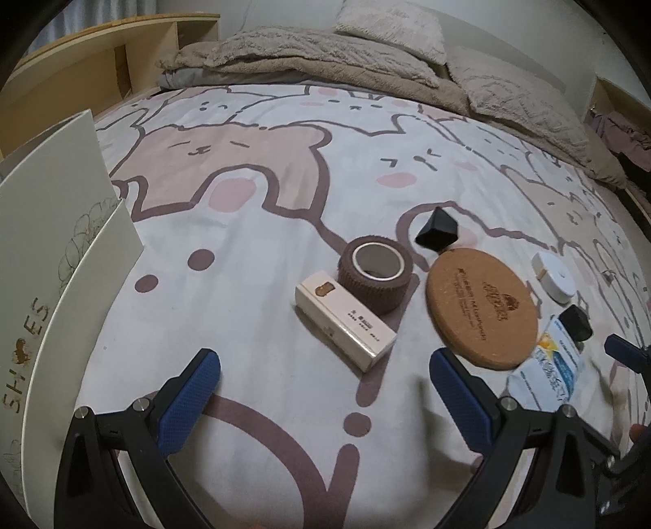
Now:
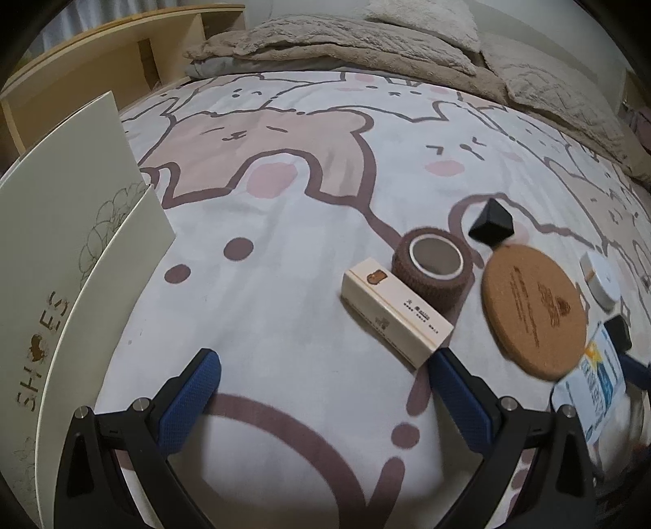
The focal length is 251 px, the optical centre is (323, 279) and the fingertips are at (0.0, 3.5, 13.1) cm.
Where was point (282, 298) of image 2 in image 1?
[242, 305]
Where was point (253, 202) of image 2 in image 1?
[215, 215]
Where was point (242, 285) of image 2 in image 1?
[205, 294]
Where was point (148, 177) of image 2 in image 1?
[118, 190]
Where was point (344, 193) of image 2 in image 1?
[298, 206]
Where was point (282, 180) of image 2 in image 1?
[242, 195]
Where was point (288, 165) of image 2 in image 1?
[248, 180]
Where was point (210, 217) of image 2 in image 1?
[175, 230]
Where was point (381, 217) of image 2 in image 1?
[332, 228]
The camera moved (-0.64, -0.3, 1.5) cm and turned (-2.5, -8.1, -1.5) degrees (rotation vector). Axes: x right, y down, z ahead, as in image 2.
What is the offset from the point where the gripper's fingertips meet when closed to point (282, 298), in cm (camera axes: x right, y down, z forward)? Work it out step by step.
Same point in image 1: (242, 305)
Lens distortion: small
Corrected for the turn = (242, 305) rotated by (2.5, 8.1, 1.5) degrees = (279, 292)
Shift in y = 292 − 298 = -6 px, too small to triangulate
Depth ≈ 13.2 cm
Right of the camera = (x − centre x) × depth / focal length = (282 − 323) × 13.2 / 251 = -2.2 cm
Down from the camera = (y − centre y) × depth / focal length = (298 − 279) × 13.2 / 251 = 1.0 cm
From the fingertips = (right, down, depth) − fingertips = (-2.2, 1.0, 13.2) − (0.0, 3.5, 13.1) = (-2.2, -2.5, 0.1) cm
Would the fingertips close on that exact spot? no
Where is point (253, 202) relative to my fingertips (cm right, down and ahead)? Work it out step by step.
Same point in image 1: (215, 215)
Lens distortion: small
Corrected for the turn = (215, 215) rotated by (2.5, 8.1, 1.5) degrees = (256, 204)
Shift in x = 256 − 253 = 3 px, too small to triangulate
Depth ≈ 18.3 cm
Right of the camera ≈ -5.4 cm
Down from the camera ≈ -6.0 cm
From the fingertips = (right, down, depth) − fingertips = (-5.4, -6.0, 18.3) − (0.0, 3.5, 13.1) = (-5.4, -9.5, 5.2) cm
Would the fingertips close on that exact spot? no
